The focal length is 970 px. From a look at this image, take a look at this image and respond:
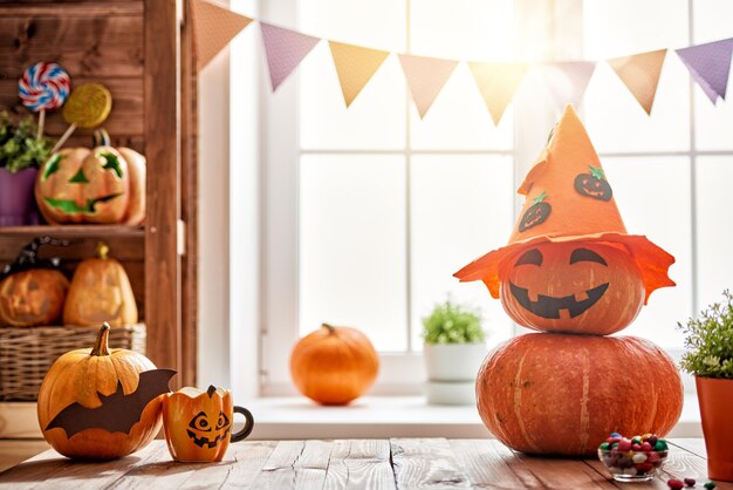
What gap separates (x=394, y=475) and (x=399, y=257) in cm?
127

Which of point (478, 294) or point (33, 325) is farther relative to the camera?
point (478, 294)

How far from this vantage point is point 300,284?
249cm

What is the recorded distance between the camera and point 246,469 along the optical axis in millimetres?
1302

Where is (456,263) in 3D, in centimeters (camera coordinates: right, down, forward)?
(23, 5, 248)

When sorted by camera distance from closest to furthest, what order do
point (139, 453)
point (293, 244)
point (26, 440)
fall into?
point (139, 453), point (26, 440), point (293, 244)

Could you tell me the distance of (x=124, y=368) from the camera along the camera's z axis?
1.38 meters

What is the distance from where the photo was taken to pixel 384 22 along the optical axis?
98.6 inches

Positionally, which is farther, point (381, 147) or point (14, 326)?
point (381, 147)

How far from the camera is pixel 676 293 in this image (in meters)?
2.46

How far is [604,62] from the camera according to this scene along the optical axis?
2.31 m

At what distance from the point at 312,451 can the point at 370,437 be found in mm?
595

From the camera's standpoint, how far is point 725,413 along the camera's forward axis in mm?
1186

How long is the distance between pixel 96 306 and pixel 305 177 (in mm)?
679

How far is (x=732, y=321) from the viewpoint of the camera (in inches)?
47.6

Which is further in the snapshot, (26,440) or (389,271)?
(389,271)

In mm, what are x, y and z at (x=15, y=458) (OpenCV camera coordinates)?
(-710, 432, 1958)

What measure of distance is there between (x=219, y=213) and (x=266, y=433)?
0.50 m

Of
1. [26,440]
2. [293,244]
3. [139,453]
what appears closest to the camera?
[139,453]

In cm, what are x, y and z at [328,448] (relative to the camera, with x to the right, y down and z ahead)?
(-6, 31, 147)

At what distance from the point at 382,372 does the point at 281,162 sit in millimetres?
590

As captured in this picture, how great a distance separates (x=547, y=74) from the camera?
87.3 inches

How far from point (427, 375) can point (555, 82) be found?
74 cm
